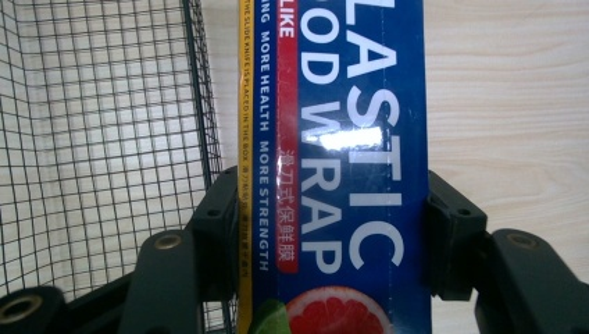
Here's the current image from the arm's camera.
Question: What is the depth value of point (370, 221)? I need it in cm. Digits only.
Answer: 7.5

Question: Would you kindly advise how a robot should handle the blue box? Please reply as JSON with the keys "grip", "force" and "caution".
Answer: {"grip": "hold it by its two long opposite sides", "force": "gentle but firm", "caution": "avoid crushing the carton, and watch for the slide knife that the label says is in the box"}

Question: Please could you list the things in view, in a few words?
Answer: Plastic food wrap box, dark wire basket, black gripper fingers, light wood-grain surface.

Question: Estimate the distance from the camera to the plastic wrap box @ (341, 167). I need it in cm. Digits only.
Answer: 7.6

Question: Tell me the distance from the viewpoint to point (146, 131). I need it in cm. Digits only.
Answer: 25.5

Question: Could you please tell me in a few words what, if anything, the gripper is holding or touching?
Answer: A box of plastic food wrap.

